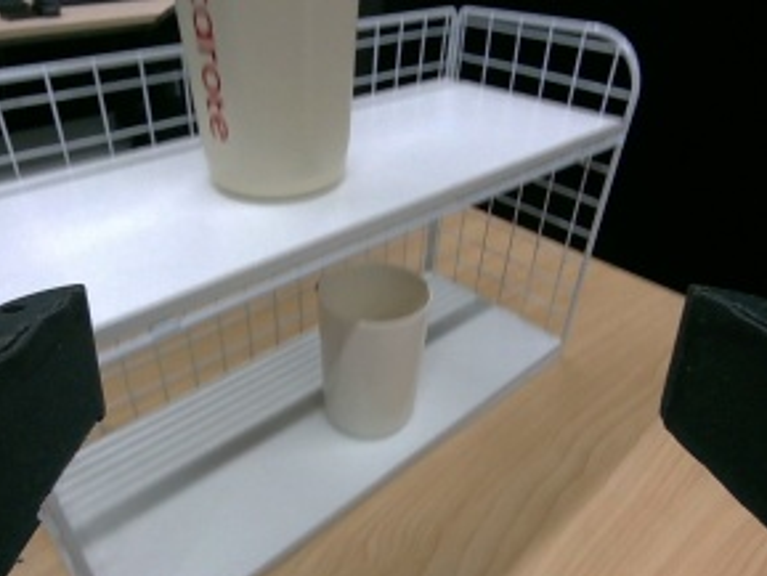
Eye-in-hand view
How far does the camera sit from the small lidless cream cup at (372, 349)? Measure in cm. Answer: about 34.6 cm
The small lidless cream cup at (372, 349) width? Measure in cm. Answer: about 6.3 cm
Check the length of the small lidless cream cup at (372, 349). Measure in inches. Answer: about 4.6 in
